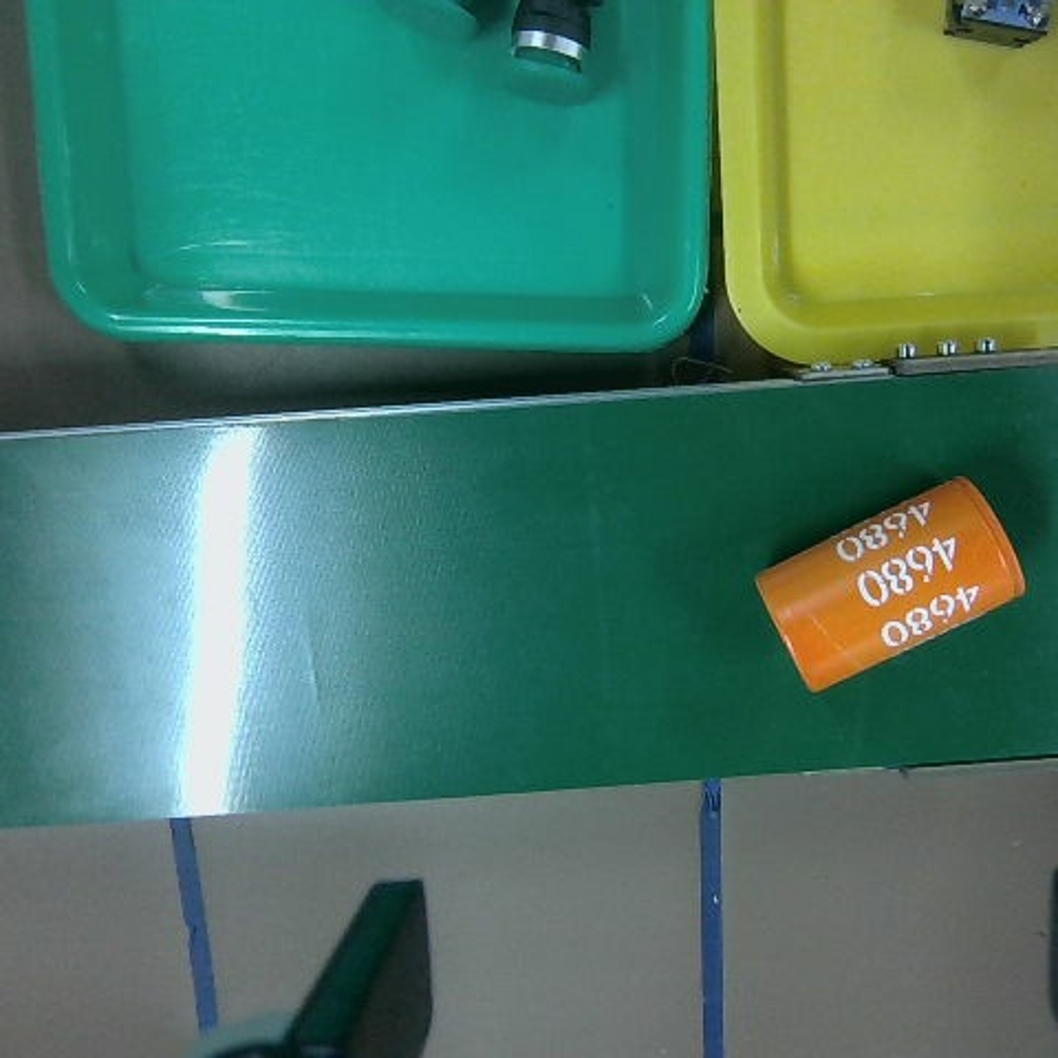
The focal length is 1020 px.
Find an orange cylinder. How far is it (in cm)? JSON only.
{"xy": [929, 563], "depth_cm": 35.0}
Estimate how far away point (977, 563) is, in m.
0.349
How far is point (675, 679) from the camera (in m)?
0.386
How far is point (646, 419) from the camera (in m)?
0.367
